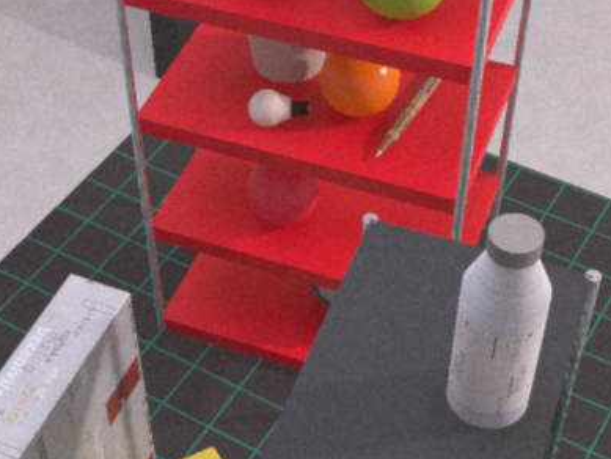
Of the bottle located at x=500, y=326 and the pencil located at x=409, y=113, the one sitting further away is the pencil.
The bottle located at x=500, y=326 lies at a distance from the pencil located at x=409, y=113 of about 40 centimeters.
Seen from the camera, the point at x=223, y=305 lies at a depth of 129 centimeters.
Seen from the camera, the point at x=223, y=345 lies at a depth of 127 centimeters.
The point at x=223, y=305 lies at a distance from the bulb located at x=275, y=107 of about 30 centimeters.
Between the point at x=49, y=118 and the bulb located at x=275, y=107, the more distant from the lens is the point at x=49, y=118.
